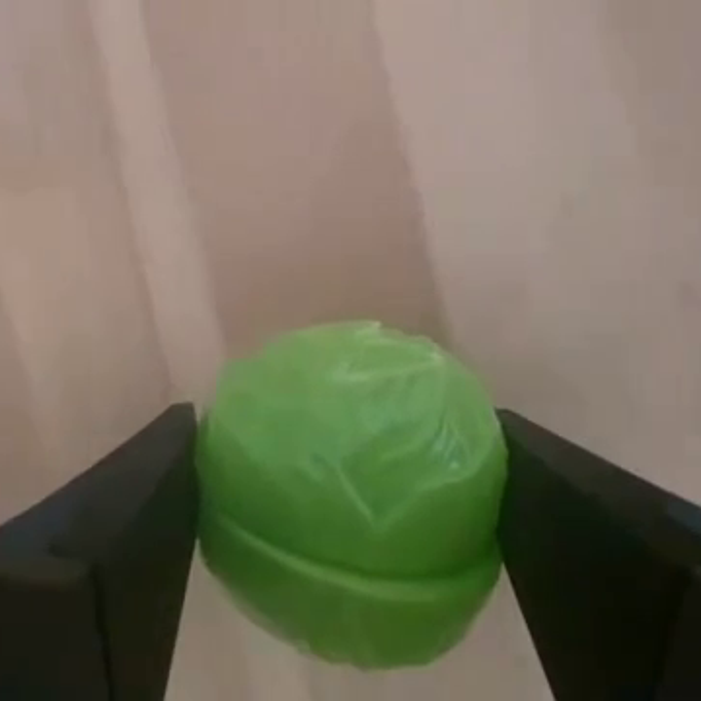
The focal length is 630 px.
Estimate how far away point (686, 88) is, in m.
0.129
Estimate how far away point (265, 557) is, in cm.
8.6
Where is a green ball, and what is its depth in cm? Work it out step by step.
Pixel: (351, 485)
Opposite edges: (351, 322), (351, 664)
Span in pixels = 664 - 322 = 342 px
Actual span ~ 4.9 cm
Distance from the camera = focal length * actual span / span in pixels = 630 * 4.9 / 342 = 9.0 cm
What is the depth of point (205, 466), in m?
0.091
